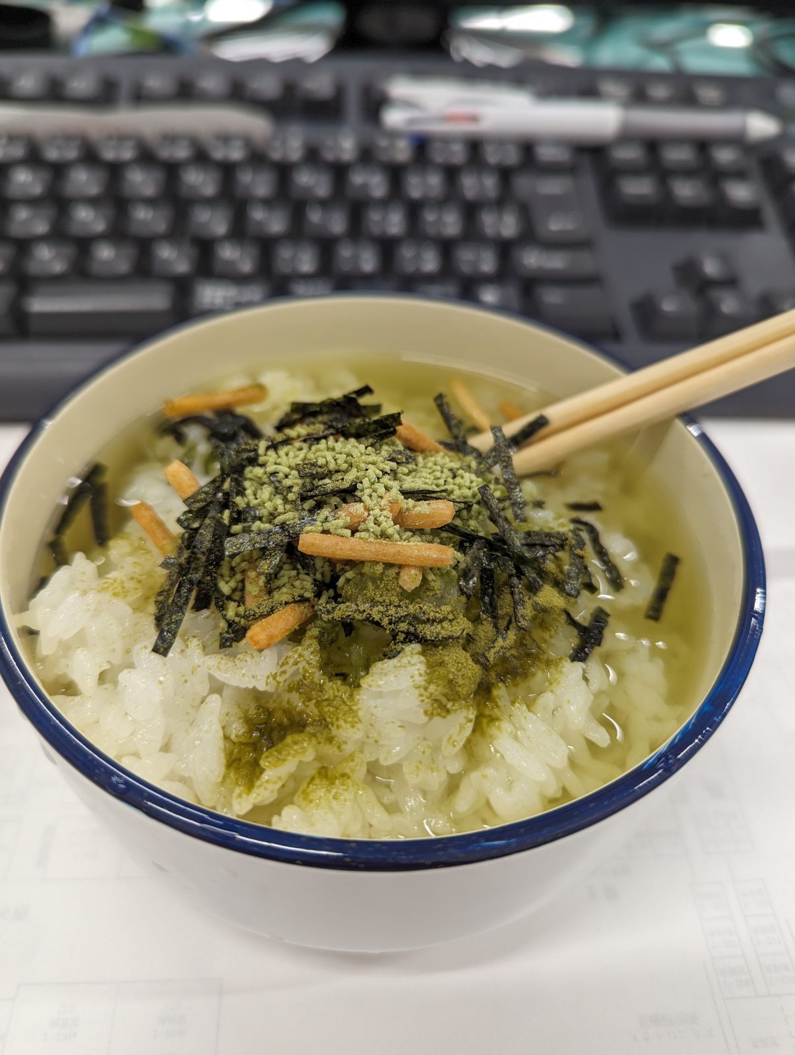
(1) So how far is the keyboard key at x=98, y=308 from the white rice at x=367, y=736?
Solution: 6.5 inches
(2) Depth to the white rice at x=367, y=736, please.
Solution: 9.4 inches
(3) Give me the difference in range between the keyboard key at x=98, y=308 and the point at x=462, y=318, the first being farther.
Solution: 1.9 inches
